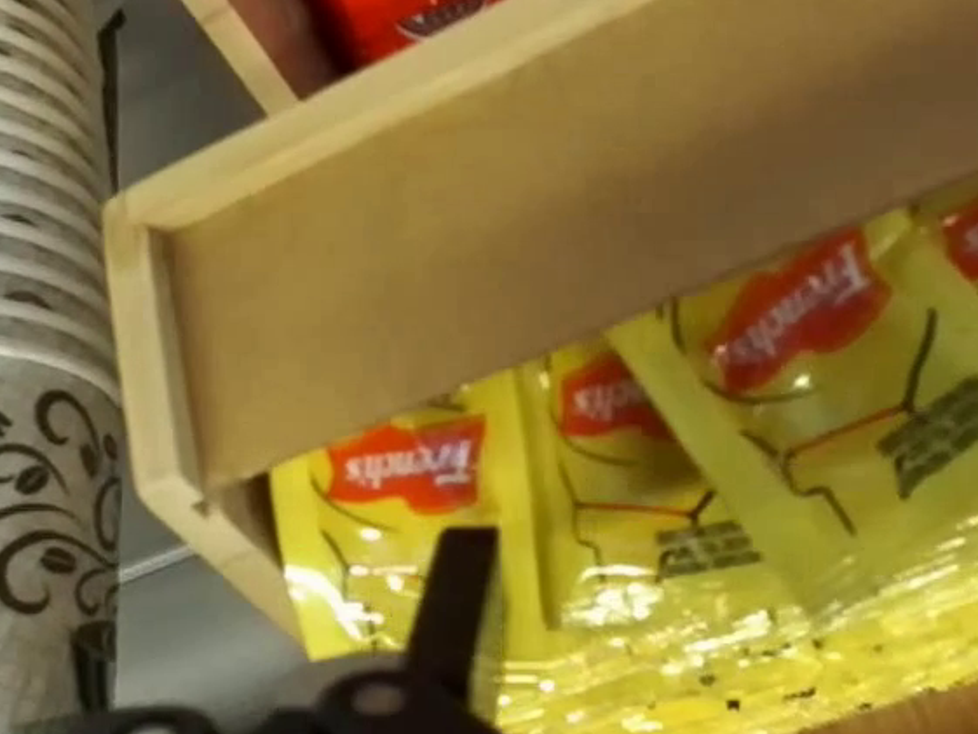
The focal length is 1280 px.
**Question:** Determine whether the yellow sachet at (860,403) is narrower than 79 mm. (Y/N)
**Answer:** Y.

